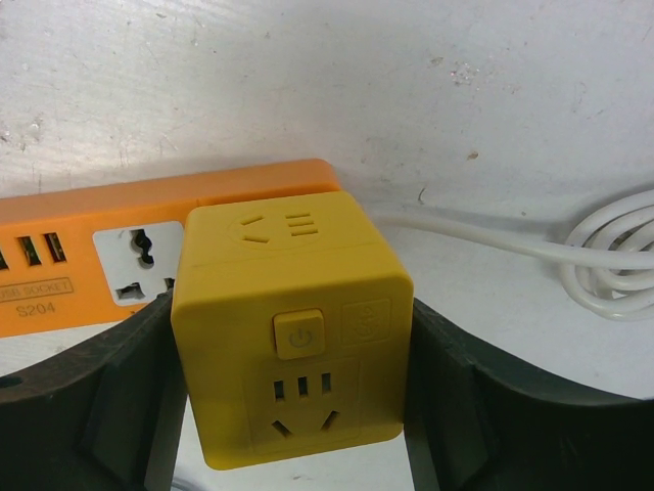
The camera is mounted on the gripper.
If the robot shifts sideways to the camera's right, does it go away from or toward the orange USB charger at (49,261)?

away from

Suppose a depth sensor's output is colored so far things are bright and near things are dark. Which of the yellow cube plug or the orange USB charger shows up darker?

the yellow cube plug

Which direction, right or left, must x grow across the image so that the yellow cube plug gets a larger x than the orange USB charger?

right

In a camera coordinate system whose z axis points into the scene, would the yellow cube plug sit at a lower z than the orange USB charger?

yes

